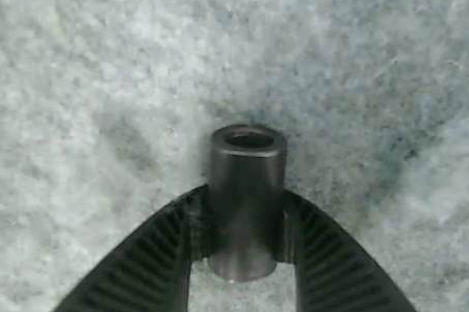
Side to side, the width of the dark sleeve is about 1.7cm.
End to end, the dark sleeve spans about 3.8cm.
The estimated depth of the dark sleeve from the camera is 10.4cm.
